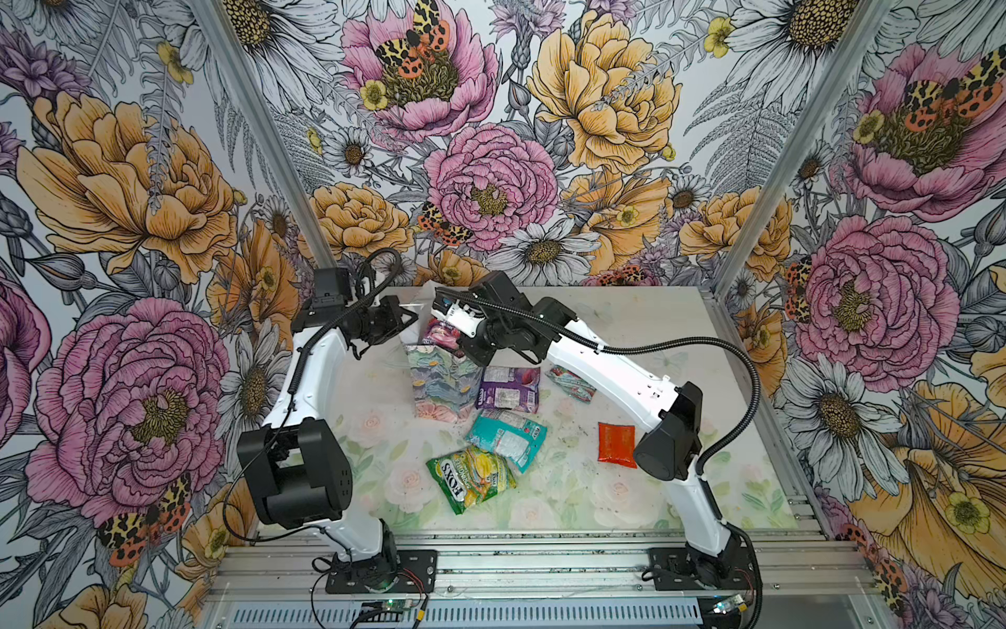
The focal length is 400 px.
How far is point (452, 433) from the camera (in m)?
0.94
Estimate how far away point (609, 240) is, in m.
1.15
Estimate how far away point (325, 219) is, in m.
1.08
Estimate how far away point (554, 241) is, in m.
1.14
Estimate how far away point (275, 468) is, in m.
0.49
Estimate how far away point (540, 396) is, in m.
1.00
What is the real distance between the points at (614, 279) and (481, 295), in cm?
74.3
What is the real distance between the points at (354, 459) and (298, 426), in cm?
49.1
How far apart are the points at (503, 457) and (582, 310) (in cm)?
51.7
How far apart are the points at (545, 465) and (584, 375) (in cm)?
40.4
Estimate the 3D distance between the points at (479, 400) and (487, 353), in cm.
27.6
